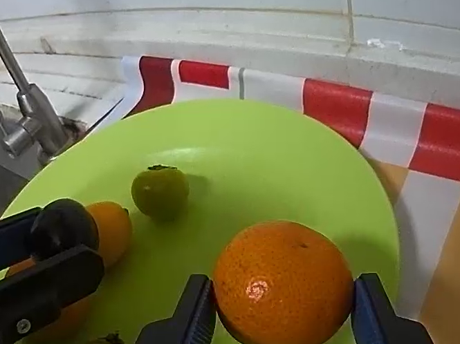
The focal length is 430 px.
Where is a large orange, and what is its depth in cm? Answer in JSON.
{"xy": [286, 295], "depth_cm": 10.4}
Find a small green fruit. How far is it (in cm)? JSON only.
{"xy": [160, 192], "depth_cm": 20.2}
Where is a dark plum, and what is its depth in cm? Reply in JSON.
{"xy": [64, 226], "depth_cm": 13.7}
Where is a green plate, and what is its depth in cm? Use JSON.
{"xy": [277, 137], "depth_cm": 22.7}
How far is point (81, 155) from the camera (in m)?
0.243
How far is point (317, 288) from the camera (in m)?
0.107
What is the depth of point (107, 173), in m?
0.236
